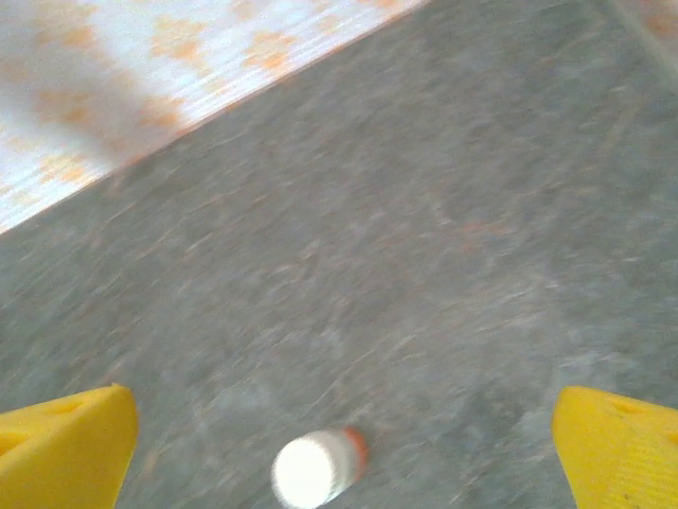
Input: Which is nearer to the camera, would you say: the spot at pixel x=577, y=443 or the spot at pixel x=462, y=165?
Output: spot at pixel x=577, y=443
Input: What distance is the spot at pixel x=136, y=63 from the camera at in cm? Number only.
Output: 41.6
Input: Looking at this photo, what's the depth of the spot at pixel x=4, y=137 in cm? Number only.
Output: 43.6
